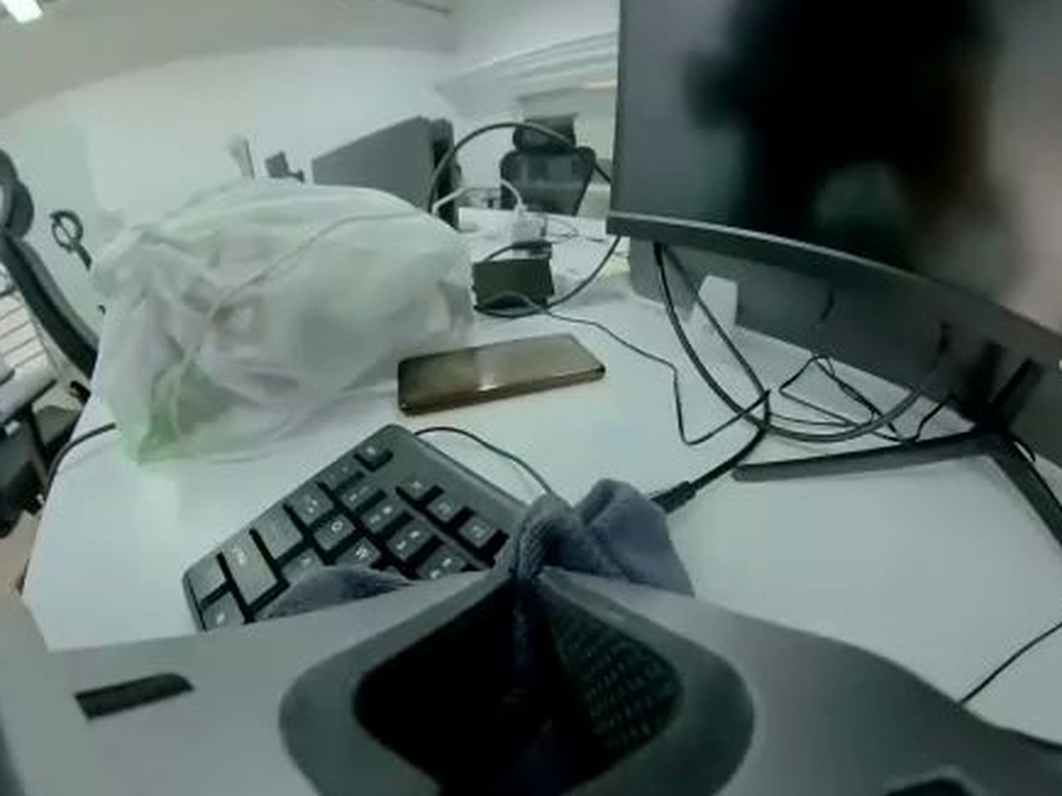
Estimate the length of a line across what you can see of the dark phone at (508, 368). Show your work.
Physical span ≈ 15.0 cm
Edge pixels: (399, 388), (589, 354)
Apparent span = √((589 − 399)² + (388 − 354)²) = 193 px
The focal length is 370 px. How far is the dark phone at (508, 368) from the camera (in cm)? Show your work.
Depth = focal length × physical span ÷ apparent span = 370 × 15.0 ÷ 193 = 28.8 cm
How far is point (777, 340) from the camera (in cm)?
30.7
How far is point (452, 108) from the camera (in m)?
3.842
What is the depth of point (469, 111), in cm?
387.9
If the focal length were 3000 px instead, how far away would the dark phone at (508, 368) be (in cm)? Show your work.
Depth = focal length × physical span ÷ apparent span = 3000 × 15.0 ÷ 193 = 233.2 cm
